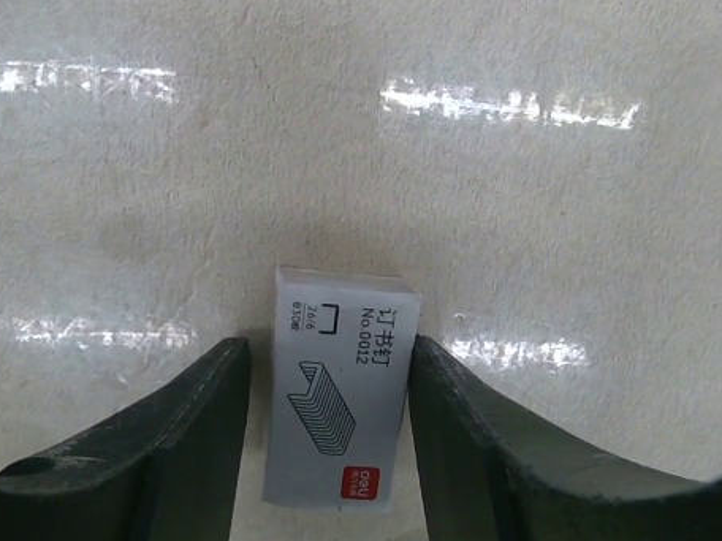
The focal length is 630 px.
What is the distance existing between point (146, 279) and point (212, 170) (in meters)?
0.030

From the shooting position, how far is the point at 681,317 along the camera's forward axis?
0.156 m

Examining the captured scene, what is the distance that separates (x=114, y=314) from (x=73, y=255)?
0.017 metres

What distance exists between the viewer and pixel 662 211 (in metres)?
0.149

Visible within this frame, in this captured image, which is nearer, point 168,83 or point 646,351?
point 168,83

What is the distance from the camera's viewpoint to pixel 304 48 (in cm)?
13.4

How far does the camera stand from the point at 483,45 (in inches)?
5.40

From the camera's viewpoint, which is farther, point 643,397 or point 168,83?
point 643,397

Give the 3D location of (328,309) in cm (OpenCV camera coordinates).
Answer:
(-0.7, 0.8, 13.1)

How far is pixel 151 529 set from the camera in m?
0.068

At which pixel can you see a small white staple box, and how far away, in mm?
(338,385), 136 mm

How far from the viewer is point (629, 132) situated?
0.144m

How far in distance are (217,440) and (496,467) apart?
5.3cm

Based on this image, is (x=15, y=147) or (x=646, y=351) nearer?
(x=15, y=147)

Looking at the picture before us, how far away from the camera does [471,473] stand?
0.084 metres

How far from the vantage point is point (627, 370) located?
159mm

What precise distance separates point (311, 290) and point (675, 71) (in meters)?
0.095

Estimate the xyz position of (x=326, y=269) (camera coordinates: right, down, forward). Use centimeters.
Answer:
(-0.8, 0.0, 14.7)
